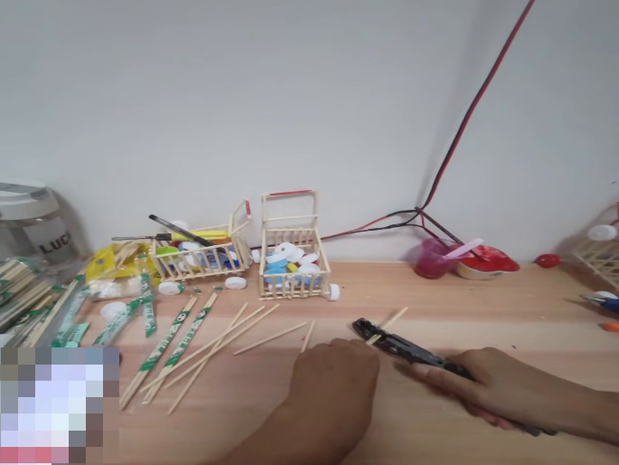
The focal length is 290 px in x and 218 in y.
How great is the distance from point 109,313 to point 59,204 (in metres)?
0.225

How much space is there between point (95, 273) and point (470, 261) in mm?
603

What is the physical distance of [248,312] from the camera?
37.9cm

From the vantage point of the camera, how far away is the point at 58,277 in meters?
0.370

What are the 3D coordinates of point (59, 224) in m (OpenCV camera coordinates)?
(-0.367, -0.016, 0.384)

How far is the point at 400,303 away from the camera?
0.433 meters

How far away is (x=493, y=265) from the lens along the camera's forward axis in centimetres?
51.6

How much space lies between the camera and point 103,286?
0.373m

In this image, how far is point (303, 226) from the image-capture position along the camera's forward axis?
0.466 metres

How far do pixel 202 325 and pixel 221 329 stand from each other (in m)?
0.028

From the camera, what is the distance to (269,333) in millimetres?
349

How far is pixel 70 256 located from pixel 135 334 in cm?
22.1

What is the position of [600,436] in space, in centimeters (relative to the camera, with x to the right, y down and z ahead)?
(20.1, 18.9, 20.6)

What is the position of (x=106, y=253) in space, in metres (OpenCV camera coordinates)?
(-0.316, 0.043, 0.409)

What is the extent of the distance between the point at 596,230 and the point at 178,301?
652 millimetres

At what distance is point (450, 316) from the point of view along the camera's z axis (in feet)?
1.365

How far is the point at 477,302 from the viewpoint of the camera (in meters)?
0.455

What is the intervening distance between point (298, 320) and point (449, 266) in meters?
0.283
